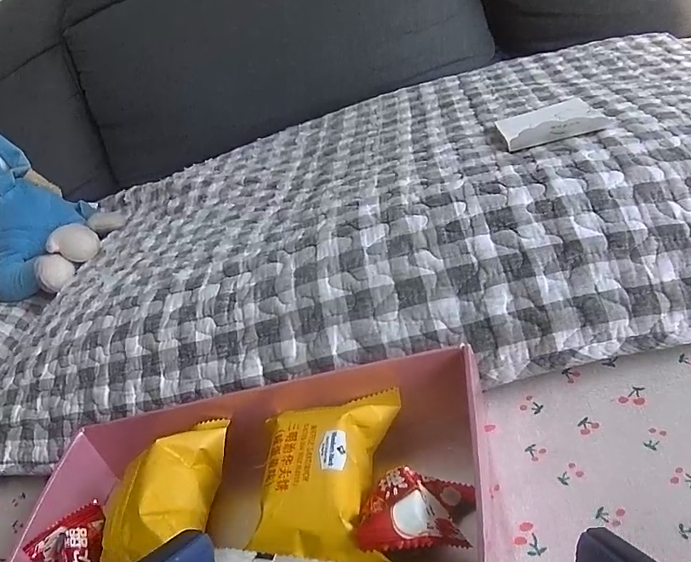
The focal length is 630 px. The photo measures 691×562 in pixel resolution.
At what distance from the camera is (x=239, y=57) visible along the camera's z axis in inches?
31.49

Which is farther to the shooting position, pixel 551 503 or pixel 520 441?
pixel 520 441

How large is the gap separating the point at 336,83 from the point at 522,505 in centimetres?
64.0

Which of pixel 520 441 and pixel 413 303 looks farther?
pixel 413 303

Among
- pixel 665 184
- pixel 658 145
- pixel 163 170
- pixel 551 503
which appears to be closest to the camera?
pixel 551 503

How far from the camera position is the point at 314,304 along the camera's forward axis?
1.259ft

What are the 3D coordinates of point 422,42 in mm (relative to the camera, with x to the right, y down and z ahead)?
(93, -312, 776)

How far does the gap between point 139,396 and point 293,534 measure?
20.6 cm

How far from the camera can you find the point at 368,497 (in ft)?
0.852

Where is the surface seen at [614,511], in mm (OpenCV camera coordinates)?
(117, 98, 245)

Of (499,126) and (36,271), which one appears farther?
(36,271)

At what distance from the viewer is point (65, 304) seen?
55.6cm

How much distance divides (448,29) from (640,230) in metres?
0.542

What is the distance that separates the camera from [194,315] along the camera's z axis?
16.72 inches

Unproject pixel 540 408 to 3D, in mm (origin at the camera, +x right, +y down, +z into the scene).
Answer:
(102, 65, 317)

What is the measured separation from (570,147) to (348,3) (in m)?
0.480

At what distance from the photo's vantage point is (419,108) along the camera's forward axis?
666mm

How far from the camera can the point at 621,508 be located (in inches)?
9.63

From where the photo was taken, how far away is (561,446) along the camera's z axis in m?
0.290

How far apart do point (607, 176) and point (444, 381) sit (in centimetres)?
16.5

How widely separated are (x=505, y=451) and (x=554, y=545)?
0.212 feet

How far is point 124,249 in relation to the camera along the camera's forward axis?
653 millimetres

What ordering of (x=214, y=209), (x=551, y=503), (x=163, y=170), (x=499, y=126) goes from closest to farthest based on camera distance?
(x=551, y=503) → (x=499, y=126) → (x=214, y=209) → (x=163, y=170)
